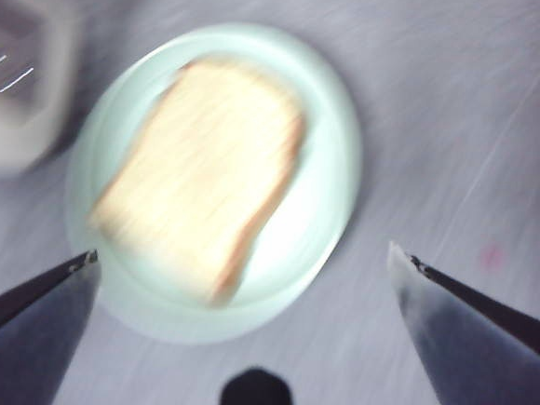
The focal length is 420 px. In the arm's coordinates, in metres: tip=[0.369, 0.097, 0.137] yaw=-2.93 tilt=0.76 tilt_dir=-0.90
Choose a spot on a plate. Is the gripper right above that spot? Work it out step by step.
Plate: pixel (292, 247)
Where the gripper would land: (329, 282)
Gap right in the picture ≈ -0.021 m
Gap up in the picture ≈ 0.021 m
Picture right, in the arm's axes = (cos(yaw), sin(yaw)) = (cos(-2.93), sin(-2.93)) = (-0.978, -0.210)
Picture up, in the arm's axes = (-sin(yaw), cos(yaw)) = (0.210, -0.978)
Move = gap right · picture right + gap up · picture up = -0.021 · (-0.978, -0.210) + 0.021 · (0.210, -0.978) = (0.025, -0.016) m
Goal = tip + move = (0.369, 0.097) + (0.025, -0.016) = (0.394, 0.081) m
Length of the move = √(0.025² + (-0.016)²) = 0.030 m
Lined up (within 0.02 m)? 0.030 ≥ 0.02, so no
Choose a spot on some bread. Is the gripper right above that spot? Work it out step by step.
Bread: pixel (201, 181)
Where the gripper would land: (329, 282)
Gap right in the picture ≈ -0.074 m
Gap up in the picture ≈ 0.063 m
Picture right, in the arm's axes = (cos(yaw), sin(yaw)) = (cos(-2.93), sin(-2.93)) = (-0.978, -0.210)
Picture up, in the arm's axes = (-sin(yaw), cos(yaw)) = (0.210, -0.978)
Move = gap right · picture right + gap up · picture up = -0.074 · (-0.978, -0.210) + 0.063 · (0.210, -0.978) = (0.086, -0.046) m
Goal = tip + move = (0.369, 0.097) + (0.086, -0.046) = (0.455, 0.051) m
Length of the move = √(0.086² + (-0.046)²) = 0.098 m
Lined up (within 0.02 m)? 0.098 ≥ 0.02, so no
